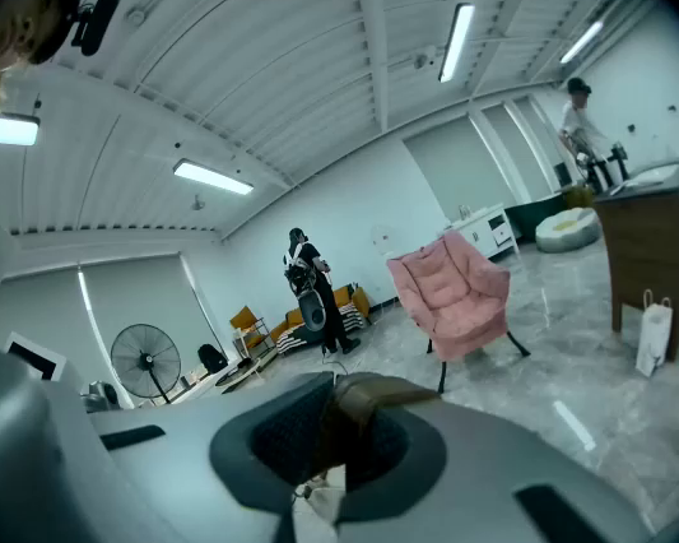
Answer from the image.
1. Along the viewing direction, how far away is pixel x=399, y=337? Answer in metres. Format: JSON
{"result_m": 1.994}
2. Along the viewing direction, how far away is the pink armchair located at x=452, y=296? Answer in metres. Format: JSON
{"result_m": 1.237}
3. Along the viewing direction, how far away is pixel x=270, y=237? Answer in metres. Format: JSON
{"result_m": 3.545}
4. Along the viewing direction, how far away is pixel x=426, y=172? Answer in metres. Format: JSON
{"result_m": 2.909}
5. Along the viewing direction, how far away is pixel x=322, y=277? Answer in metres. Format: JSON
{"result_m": 2.200}
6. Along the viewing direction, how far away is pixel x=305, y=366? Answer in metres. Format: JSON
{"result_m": 2.348}
